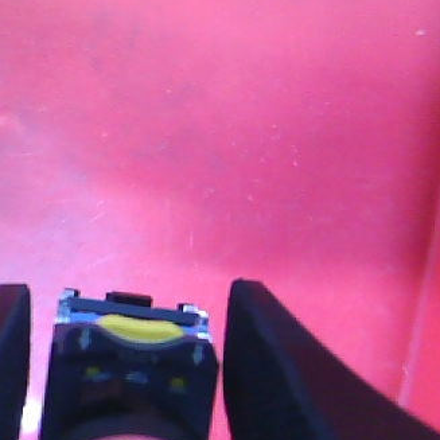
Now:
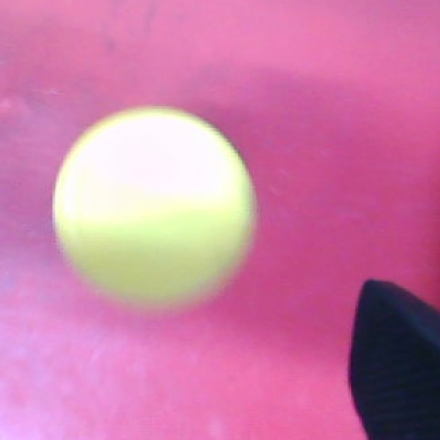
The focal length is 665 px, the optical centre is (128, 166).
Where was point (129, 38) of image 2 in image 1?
[115, 58]
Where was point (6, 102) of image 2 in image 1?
[1, 120]
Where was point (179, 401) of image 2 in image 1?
hidden
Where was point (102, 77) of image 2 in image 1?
[90, 95]
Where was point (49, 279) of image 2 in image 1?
[45, 283]
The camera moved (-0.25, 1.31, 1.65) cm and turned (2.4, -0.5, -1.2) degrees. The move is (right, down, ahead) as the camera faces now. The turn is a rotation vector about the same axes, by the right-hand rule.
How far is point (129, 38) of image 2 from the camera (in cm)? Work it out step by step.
Match in image 1: (115, 58)
Lens distortion: small
Without the rotation = (115, 58) rotated by (-2.4, 0.5, 1.2) degrees = (123, 86)
Disparity in y = 86 − 38 = 48 px
Pixels from centre = 86 − 166 = -80 px
Depth = (focal length × move down − pixels from centre × move ahead) ÷ disparity = (665 × 1.31 − (-80) × 1.65) ÷ 48 = (871.15 − (-132)) ÷ 48 = 1003.15 ÷ 48 = 20.9 cm
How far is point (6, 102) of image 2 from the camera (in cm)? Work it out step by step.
Match in image 1: (1, 120)
Lens distortion: small
Without the rotation = (1, 120) rotated by (-2.4, 0.5, 1.2) degrees = (8, 145)
Disparity in y = 145 − 102 = 43 px
Pixels from centre = 145 − 166 = -21 px
Depth = (focal length × move down − pixels from centre × move ahead) ÷ disparity = (665 × 1.31 − (-21) × 1.65) ÷ 43 = (871.15 − (-34.65)) ÷ 43 = 905.8 ÷ 43 = 21.1 cm
